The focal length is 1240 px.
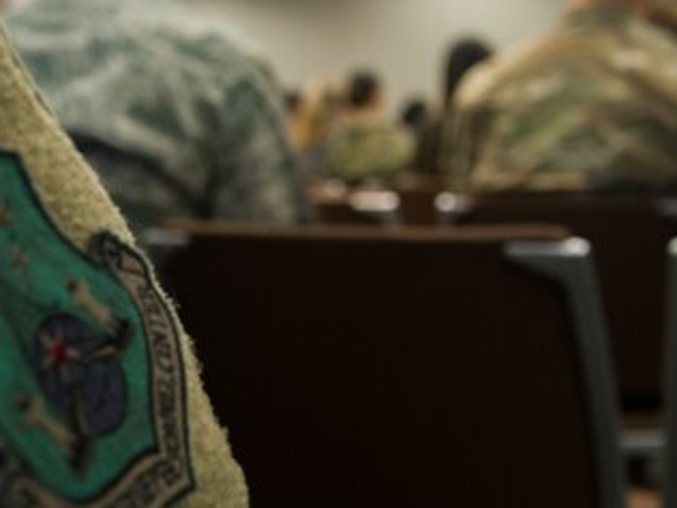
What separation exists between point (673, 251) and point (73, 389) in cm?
78

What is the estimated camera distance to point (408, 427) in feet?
3.75

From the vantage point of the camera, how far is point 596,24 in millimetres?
2383

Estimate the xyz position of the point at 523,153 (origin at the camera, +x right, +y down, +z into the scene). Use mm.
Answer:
(345, -188, 2283)

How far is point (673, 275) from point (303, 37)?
13.8 metres

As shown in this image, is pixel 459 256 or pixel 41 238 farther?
pixel 459 256

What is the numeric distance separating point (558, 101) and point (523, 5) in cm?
1196

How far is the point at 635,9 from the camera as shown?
2.43 m

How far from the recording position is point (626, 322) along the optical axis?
1.77 meters

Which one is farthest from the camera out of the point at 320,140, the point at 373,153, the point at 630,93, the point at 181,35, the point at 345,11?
the point at 345,11

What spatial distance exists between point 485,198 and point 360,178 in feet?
13.8

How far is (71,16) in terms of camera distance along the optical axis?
168 cm

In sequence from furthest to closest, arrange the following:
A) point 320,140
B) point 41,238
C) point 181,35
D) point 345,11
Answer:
point 345,11
point 320,140
point 181,35
point 41,238

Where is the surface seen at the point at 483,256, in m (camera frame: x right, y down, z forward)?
(0.12, 0.00, 1.06)

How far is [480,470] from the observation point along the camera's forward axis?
1138mm

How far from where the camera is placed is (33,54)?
64.1 inches

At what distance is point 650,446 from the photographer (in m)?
1.70

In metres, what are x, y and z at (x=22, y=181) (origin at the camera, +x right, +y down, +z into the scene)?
(-0.07, -0.02, 0.30)

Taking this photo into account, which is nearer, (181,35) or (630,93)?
(181,35)

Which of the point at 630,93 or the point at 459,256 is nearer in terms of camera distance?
the point at 459,256

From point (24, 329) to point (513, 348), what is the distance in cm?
84

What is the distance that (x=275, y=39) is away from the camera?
14.5 metres

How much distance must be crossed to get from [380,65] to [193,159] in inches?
512
